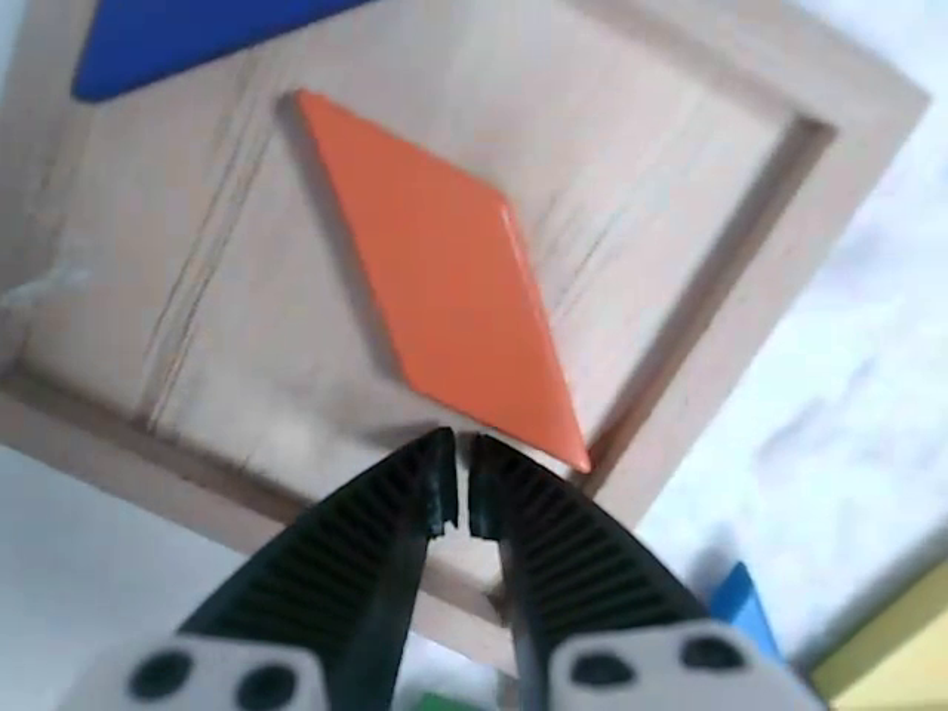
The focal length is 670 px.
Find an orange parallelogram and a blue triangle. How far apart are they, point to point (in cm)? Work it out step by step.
Orange parallelogram: pixel (439, 245), depth ≈ 11.8 cm
Blue triangle: pixel (142, 40), depth ≈ 10.9 cm
Offset across the image ≈ 5.7 cm
Depth offset = 11.8 - 10.9 = 0.9 cm
Straight-line distance = √(offset across the image² + depth offset²) = √(5.7² + 0.9²) = 5.8 cm
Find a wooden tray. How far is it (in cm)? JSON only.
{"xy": [683, 148], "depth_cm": 11.4}
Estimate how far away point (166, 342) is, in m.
0.129
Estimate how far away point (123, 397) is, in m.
0.133
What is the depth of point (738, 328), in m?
0.124
